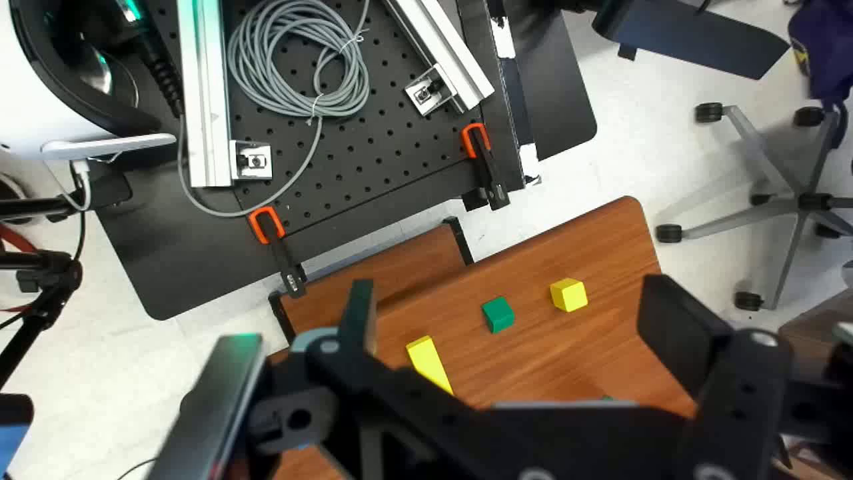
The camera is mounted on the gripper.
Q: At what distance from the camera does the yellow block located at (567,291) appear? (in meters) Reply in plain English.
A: Looking through the camera, the yellow block located at (567,291) is about 0.577 meters away.
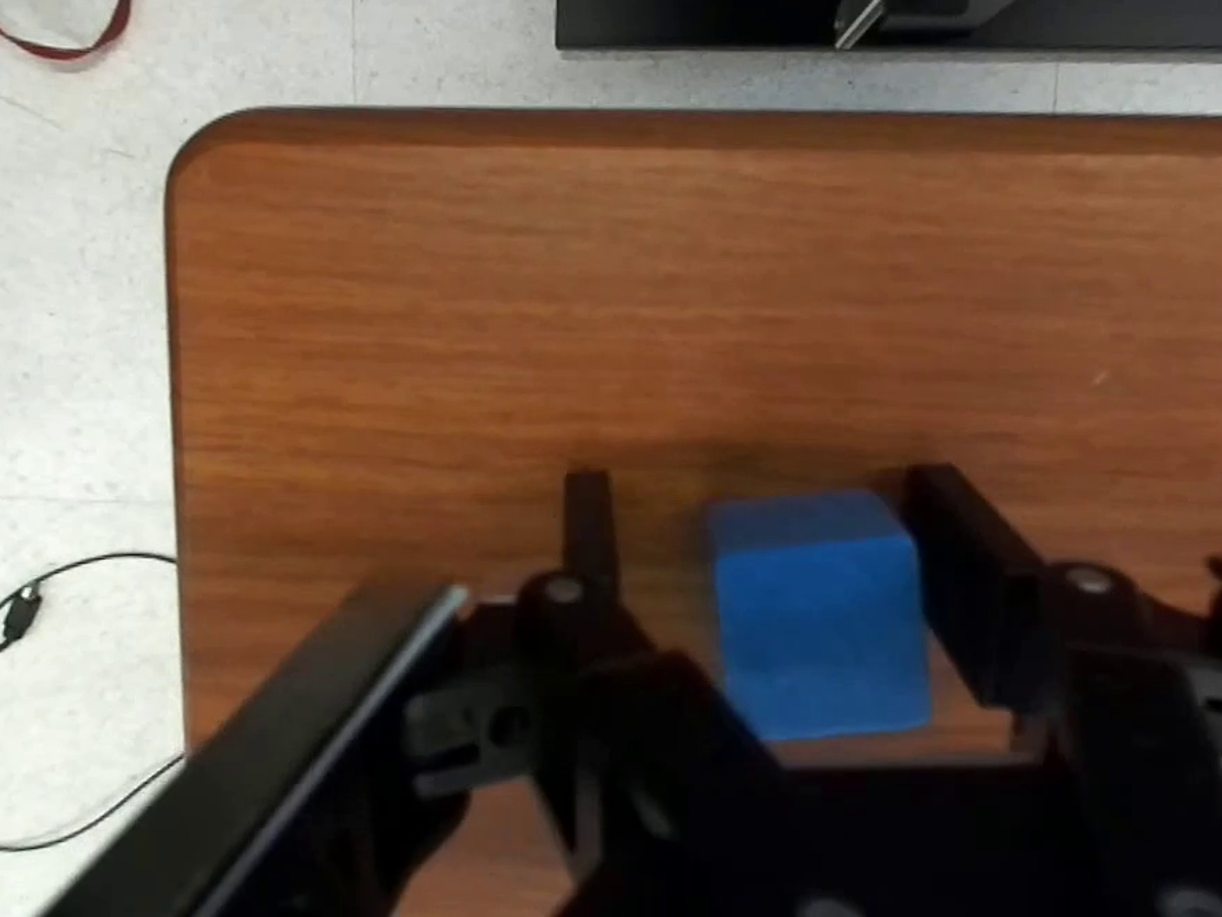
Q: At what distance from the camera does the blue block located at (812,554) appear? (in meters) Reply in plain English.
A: Looking through the camera, the blue block located at (812,554) is about 0.153 meters away.
